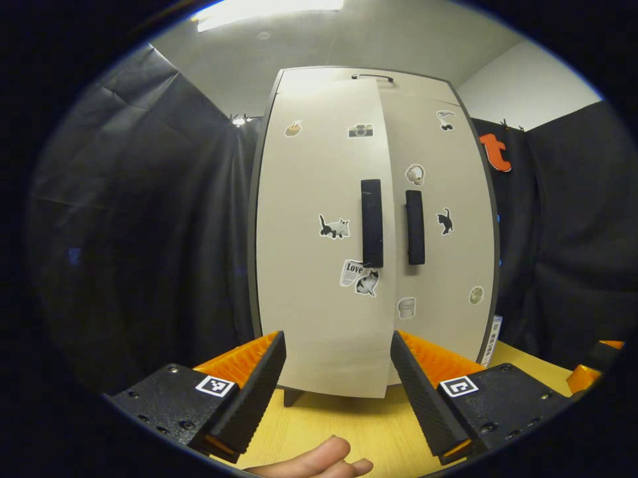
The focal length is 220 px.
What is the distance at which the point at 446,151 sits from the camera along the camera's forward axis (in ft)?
1.167

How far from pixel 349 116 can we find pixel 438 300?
0.423m

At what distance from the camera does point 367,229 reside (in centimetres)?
28.0

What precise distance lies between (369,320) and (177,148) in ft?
2.613

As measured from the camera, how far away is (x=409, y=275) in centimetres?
35.4

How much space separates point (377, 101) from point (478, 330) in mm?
579

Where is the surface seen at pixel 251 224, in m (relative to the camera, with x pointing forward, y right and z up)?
(0.349, -0.116, 0.029)

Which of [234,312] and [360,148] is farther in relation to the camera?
[234,312]

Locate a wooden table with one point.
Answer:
(346, 425)

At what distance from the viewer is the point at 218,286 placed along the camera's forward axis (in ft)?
2.604

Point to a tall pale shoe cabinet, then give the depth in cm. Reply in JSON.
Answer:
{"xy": [373, 226], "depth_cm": 27.8}

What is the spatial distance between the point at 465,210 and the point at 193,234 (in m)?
0.856

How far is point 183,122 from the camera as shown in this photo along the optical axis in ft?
1.768

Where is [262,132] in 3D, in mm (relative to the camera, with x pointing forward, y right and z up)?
(365, -119, 241)

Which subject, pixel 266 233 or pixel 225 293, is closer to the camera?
pixel 266 233

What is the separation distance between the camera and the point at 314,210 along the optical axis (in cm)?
31.6

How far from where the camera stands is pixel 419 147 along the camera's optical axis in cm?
36.1

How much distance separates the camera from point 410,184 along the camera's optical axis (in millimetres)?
358
